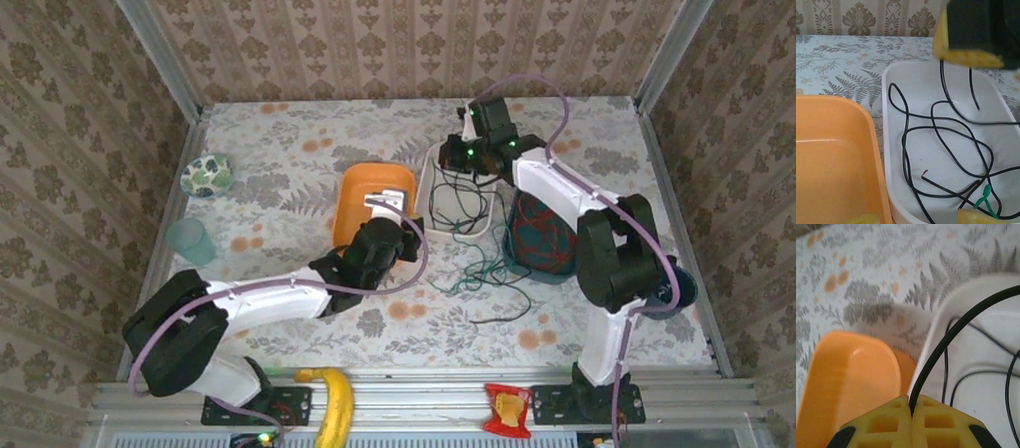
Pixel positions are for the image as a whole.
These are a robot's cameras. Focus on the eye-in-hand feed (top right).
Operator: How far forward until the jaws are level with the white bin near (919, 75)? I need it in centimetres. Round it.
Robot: 28 cm.
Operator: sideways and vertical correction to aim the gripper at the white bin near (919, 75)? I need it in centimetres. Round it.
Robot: Right by 0 cm, then up by 1 cm.
